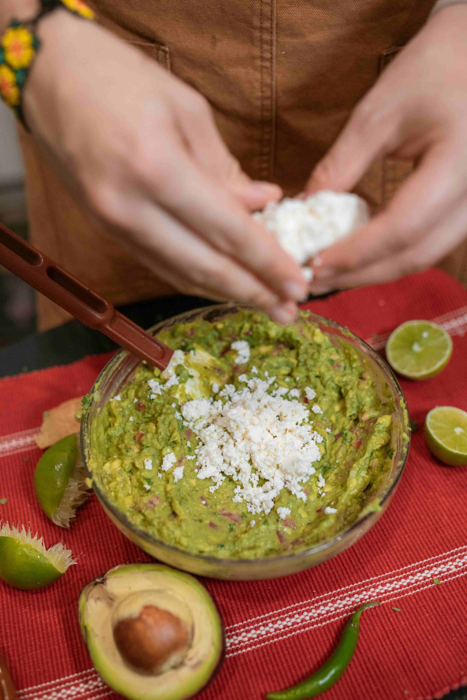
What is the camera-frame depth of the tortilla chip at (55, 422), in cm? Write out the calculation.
Edge pixels: (82, 397), (40, 448)
True span parallel to the image plane ≈ 4.4 cm
Span in the image = √((82 − 40)² + (448 − 397)²) = 66 px
Focal length ≈ 810 px
Depth = focal length × true span / span in the image = 810 × 4.4 / 66 = 54.0 cm
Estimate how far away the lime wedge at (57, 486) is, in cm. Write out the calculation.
Edge pixels: (53, 445), (69, 527)
True span parallel to the image plane ≈ 5.1 cm
Span in the image = √((69 − 53)² + (527 − 445)²) = 84 px
Depth = focal length × true span / span in the image = 810 × 5.1 / 84 = 49.2 cm
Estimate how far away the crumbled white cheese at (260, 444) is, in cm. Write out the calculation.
Edge pixels: (197, 437), (322, 438)
True span parallel to the image plane ≈ 7.4 cm
Span in the image = √((322 − 197)² + (438 − 437)²) = 125 px
Depth = focal length × true span / span in the image = 810 × 7.4 / 125 = 48.0 cm
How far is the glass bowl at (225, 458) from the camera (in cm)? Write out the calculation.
Edge pixels: (82, 442), (409, 442)
True span parallel to the image plane ≈ 17.9 cm
Span in the image = 409 − 82 = 327 px
Depth = focal length × true span / span in the image = 810 × 17.9 / 327 = 44.3 cm
